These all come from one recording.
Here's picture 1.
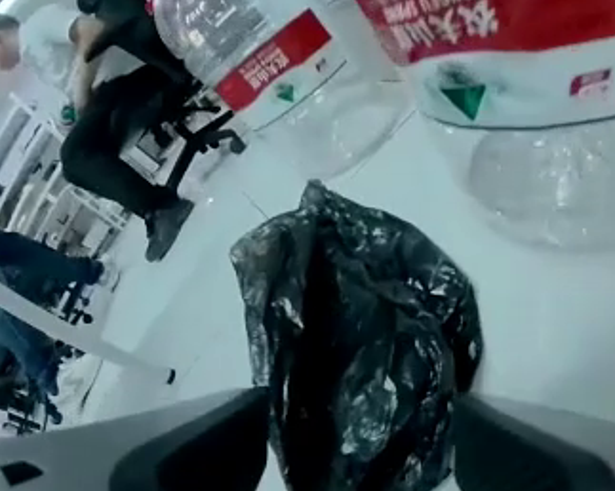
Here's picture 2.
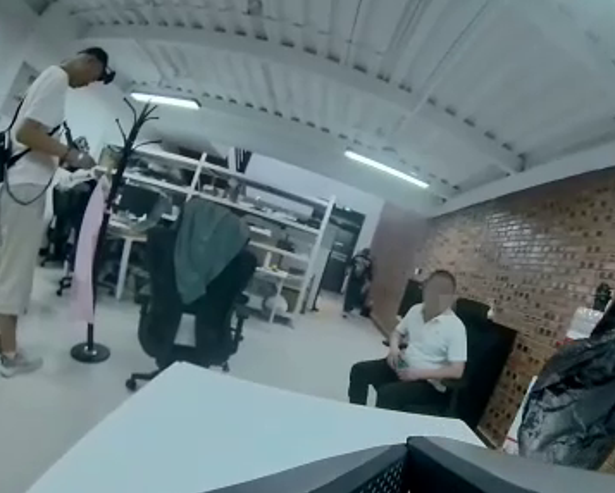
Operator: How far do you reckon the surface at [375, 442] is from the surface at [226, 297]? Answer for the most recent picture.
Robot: about 39.9 inches
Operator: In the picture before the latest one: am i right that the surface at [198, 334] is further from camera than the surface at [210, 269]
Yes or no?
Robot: no
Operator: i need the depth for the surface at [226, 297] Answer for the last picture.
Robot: about 50.8 inches
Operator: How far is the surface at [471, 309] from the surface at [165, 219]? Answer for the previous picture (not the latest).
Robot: about 43.5 inches
